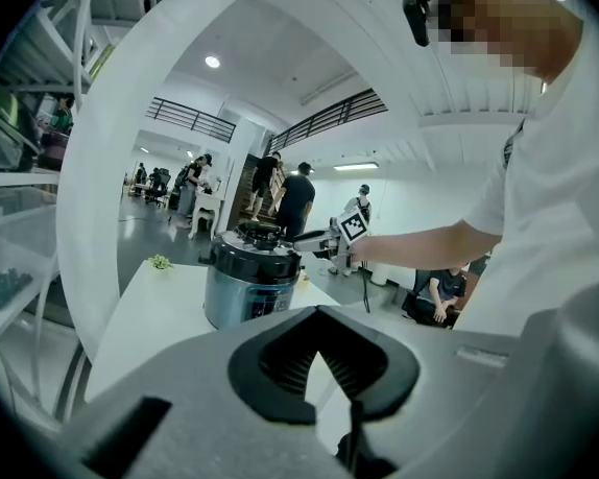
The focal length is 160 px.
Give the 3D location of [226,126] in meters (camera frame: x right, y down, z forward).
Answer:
(-2.898, -4.338, 5.050)

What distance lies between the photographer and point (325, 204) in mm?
4515

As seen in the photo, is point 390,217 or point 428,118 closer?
point 428,118

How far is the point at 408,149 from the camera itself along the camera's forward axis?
2.316m

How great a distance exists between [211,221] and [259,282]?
3.052m

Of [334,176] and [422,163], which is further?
[334,176]

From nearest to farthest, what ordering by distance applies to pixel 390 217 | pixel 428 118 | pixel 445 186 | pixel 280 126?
pixel 428 118, pixel 445 186, pixel 390 217, pixel 280 126

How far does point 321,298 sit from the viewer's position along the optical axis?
726mm

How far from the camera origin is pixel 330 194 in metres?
4.396

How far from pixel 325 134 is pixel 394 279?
3438mm

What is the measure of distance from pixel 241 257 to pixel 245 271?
32 millimetres

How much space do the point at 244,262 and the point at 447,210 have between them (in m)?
3.312

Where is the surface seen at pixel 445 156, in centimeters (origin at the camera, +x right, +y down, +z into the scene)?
(259.0, -148.1, 193.4)

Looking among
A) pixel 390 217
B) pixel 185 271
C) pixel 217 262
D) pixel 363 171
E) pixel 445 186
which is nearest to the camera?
pixel 217 262

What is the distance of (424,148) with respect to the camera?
5.981 feet

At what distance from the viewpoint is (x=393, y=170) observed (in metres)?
2.975

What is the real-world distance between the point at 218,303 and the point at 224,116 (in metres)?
7.250

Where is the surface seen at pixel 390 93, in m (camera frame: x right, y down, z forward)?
(0.959, -1.572, 1.134)

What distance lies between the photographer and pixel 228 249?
0.330 metres

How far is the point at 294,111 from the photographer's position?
18.208 feet

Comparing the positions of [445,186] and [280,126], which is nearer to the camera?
[445,186]

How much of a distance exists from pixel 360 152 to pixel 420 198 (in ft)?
5.384

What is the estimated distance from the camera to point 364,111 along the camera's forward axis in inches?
92.32
